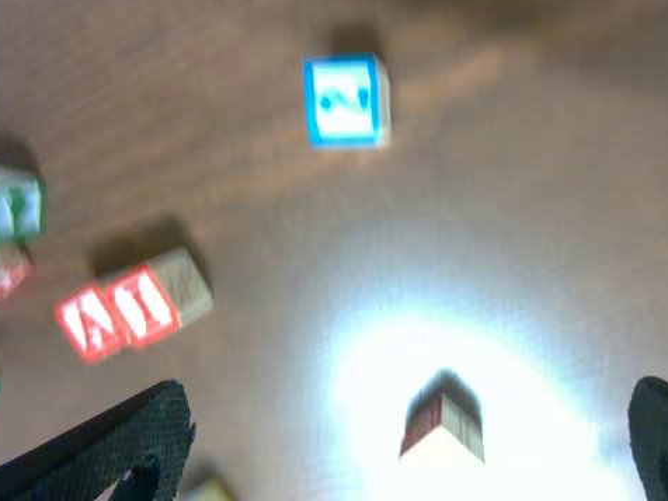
find the forward offset of the cube at (x=345, y=79) from the fingertips along the gripper's axis
Tell me briefly.
Answer:
About 116 mm along the axis.
Does the hand have to go higher or lower in its camera image to point at the cube at (x=345, y=79)? Answer in a sentence.
Answer:
Camera frame says up.
Quick check: fingertips to the block at (x=0, y=191), along the approach axis, how far? Answer in a sentence.
Answer:
I'd say 135 mm.
Is the gripper more to the left than the block at (x=0, y=191) is? Answer yes or no.
Answer:
No
